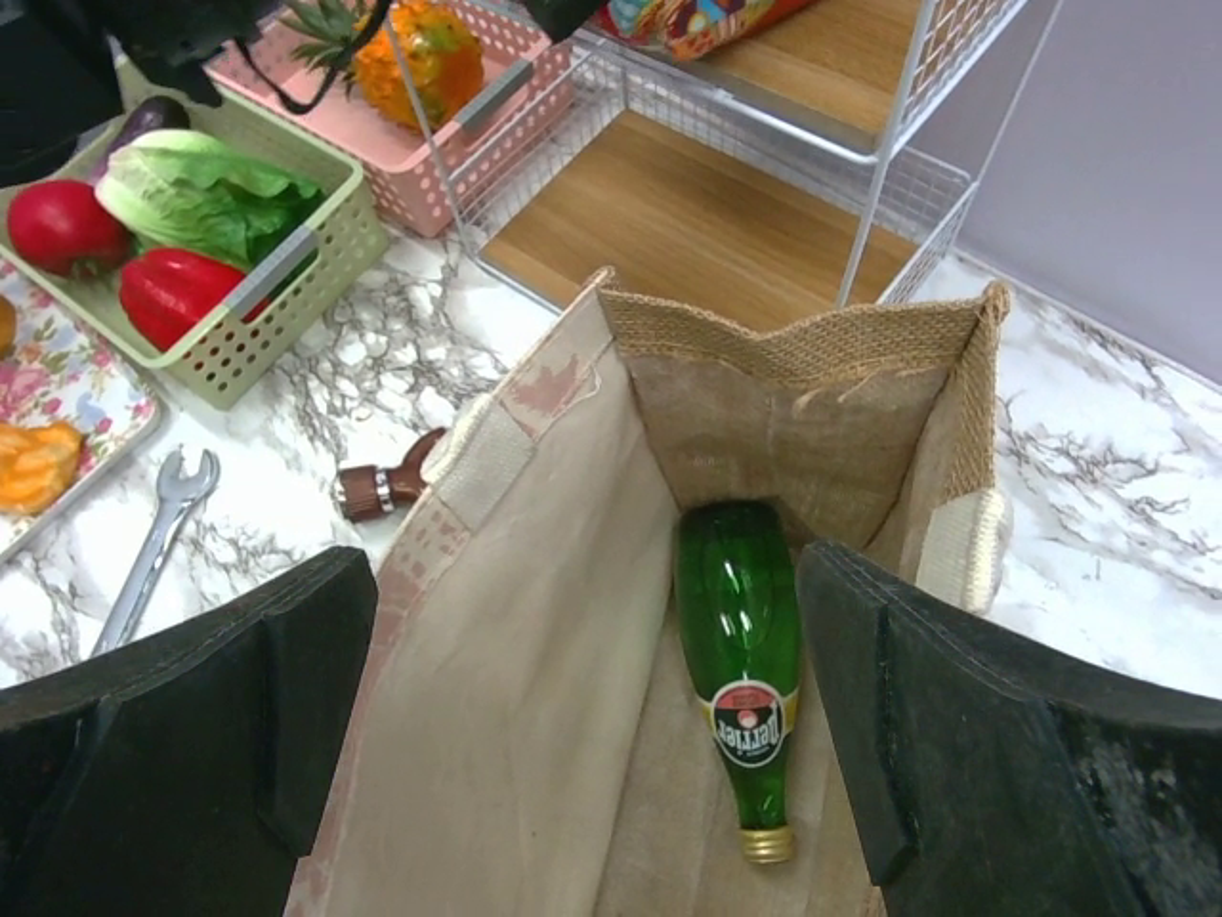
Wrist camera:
(1) The bottle — how wide is it in reality, in mm? Tell me briefly.
Solution: 56 mm wide.
(2) What's the biggest dimension of the bottle, in mm? Tell me briefly.
Solution: It's about 187 mm long.
(3) How far away does the paper bag sit from the point where this was shot, in mm? Tell me briefly.
Solution: About 325 mm.
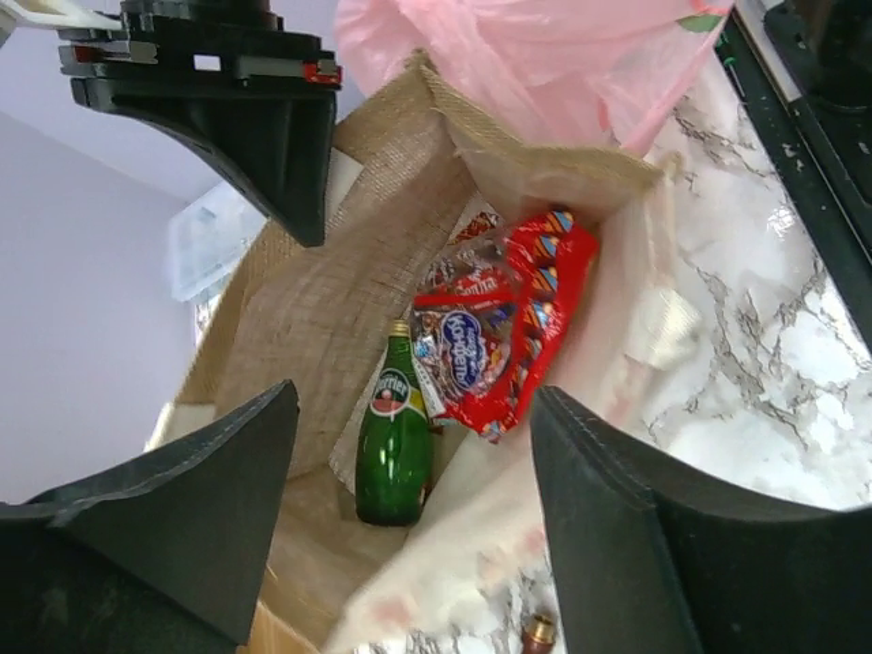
(4) The green bottle — how wide is it in reality, in mm? Tell me briefly.
Solution: 63 mm wide.
(5) What's the biggest dimension of the green bottle, in mm? Tell me briefly.
Solution: It's about 187 mm long.
(6) How far away does the green bottle sit from the point where this was shot, in mm? Tell me briefly.
Solution: About 483 mm.
